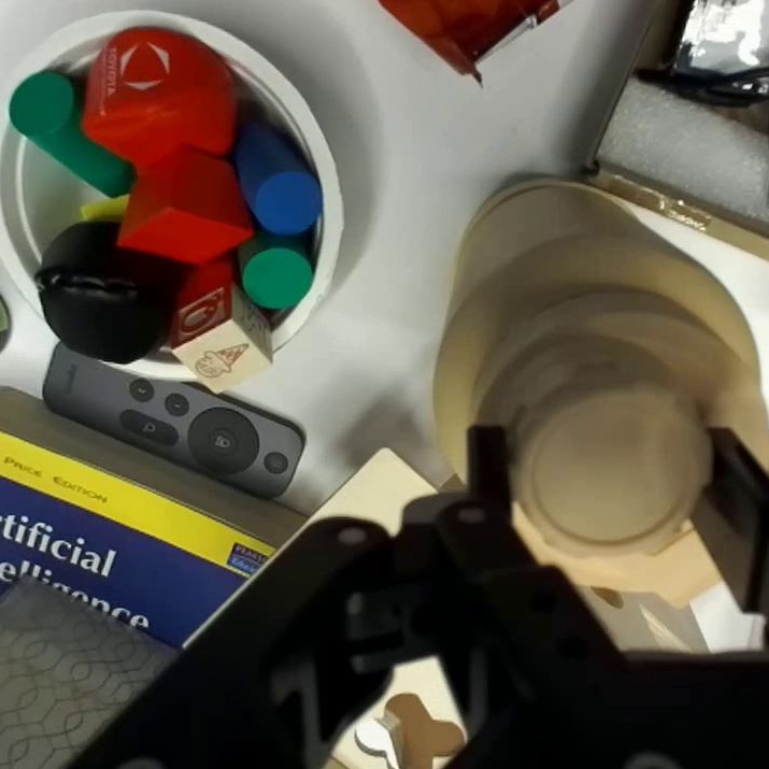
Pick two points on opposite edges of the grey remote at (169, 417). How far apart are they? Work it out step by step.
True size: about 14.1 cm
Edge pixels: (49, 370), (296, 467)
Size in pixels = sqrt((296 - 49)^2 + (467 - 370)^2) = 265 px
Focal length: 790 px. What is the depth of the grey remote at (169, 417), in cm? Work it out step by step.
Distance from the camera = focal length * true size / size in pixels = 790 * 14.1 / 265 = 42.0 cm
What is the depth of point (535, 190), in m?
0.352
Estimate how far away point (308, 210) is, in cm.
33.5
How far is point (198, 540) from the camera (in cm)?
40.9
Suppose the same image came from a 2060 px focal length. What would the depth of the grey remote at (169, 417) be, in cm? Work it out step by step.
Distance from the camera = focal length * true size / size in pixels = 2060 * 14.1 / 265 = 109.6 cm
